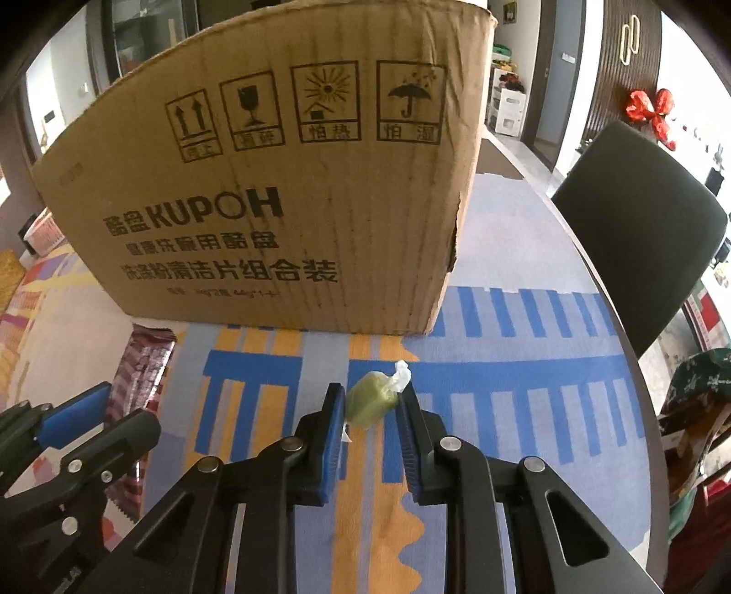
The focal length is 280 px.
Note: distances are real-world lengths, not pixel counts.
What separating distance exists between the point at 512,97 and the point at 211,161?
3.518 metres

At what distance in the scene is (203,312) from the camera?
0.148 m

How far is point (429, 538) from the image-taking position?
9.3cm

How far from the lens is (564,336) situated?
0.497ft

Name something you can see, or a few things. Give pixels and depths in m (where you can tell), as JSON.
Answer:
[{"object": "dark chair", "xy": [640, 238]}, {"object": "box", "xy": [283, 197], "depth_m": 0.082}, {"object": "small green wrapped candy", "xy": [370, 400], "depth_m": 0.113}, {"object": "red bow", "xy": [649, 110]}]

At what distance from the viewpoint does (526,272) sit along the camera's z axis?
18.5 centimetres

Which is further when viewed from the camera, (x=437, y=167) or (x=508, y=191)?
(x=508, y=191)

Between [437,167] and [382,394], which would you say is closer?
[437,167]

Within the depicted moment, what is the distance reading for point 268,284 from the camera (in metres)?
0.122

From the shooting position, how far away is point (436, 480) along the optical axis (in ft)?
0.224

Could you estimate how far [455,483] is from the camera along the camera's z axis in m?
0.066

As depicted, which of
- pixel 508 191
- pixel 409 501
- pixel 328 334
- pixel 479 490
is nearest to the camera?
pixel 479 490

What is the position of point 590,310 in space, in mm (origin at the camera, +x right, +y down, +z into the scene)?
(164, -3, 162)

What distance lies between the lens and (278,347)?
0.153 m

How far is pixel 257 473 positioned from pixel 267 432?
0.065 meters

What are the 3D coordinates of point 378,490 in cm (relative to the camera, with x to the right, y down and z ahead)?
(0.4, 7.9, 10.9)

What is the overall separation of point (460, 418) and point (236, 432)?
11.3 cm

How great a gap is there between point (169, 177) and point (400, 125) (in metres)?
0.080
